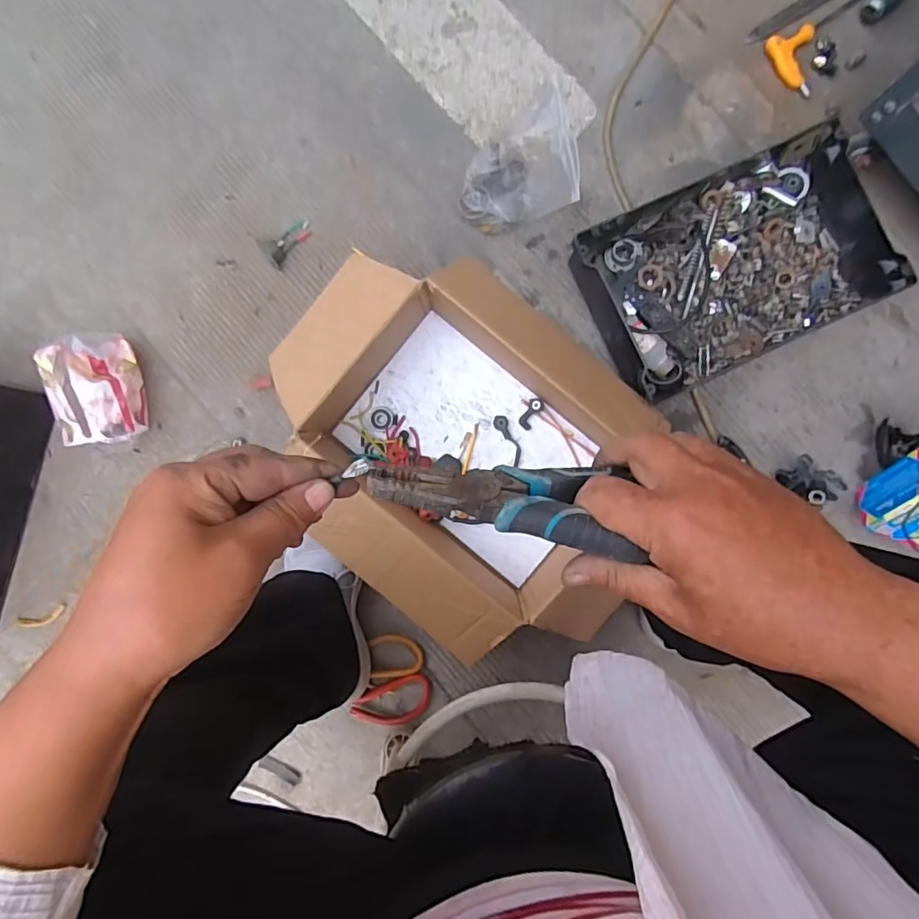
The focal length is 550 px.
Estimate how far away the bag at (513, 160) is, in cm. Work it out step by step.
Edge pixels: (543, 88), (543, 216)
True size ≈ 15.1 cm
Size in the image = 216 - 88 = 128 px
Distance = focal length · true size / size in the image = 550 · 15.1 / 128 = 64.9 cm
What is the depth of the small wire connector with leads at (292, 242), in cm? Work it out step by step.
Edge pixels: (308, 220), (272, 261)
True size ≈ 6.9 cm
Size in the image = √((308 - 272)² + (261 - 220)²) = 55 px
Distance = focal length · true size / size in the image = 550 · 6.9 / 55 = 69.0 cm
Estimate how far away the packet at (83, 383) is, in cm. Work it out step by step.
Edge pixels: (77, 335), (114, 443)
True size ≈ 13.9 cm
Size in the image = √((114 - 77)² + (443 - 335)²) = 114 px
Distance = focal length · true size / size in the image = 550 · 13.9 / 114 = 67.1 cm
